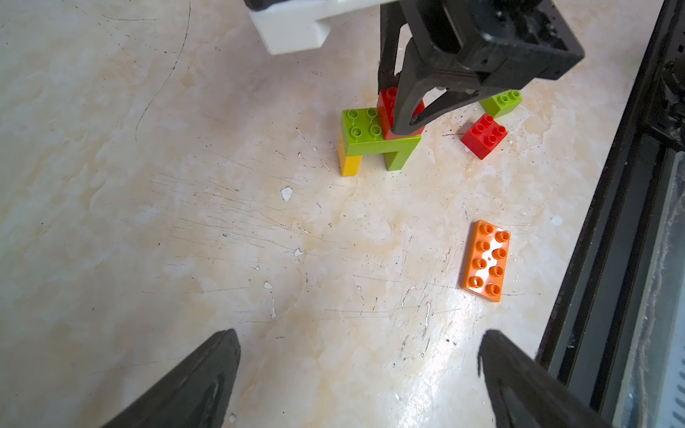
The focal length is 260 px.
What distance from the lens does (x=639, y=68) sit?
33.0 centimetres

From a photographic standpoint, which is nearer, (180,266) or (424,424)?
(424,424)

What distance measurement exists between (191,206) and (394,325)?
20.8 centimetres

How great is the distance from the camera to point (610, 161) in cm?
28.5

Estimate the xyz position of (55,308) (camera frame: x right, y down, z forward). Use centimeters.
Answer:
(-22.6, 6.9, 22.3)

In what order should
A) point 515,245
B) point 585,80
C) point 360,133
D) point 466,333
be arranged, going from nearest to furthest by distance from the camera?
1. point 360,133
2. point 466,333
3. point 515,245
4. point 585,80

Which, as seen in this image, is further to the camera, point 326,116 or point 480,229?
point 326,116

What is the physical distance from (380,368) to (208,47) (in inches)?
14.14

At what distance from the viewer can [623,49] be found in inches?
13.08

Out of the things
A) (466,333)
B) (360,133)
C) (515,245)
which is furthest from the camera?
(515,245)

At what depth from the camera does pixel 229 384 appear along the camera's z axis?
98 millimetres

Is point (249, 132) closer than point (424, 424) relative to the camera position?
No

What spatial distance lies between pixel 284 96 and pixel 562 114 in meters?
0.33

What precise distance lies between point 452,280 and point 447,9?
0.657 ft

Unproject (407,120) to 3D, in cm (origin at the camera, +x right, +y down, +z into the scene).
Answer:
(4.4, -6.0, 17.4)

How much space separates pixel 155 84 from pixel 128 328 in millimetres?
226

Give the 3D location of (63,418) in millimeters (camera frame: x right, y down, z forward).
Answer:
(-197, 135, 204)

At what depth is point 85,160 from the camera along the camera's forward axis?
257 millimetres

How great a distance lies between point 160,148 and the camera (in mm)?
263

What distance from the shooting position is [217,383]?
8.9cm

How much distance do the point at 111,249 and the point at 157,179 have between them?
0.07 meters

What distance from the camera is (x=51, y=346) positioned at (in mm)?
216

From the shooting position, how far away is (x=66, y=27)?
0.982ft
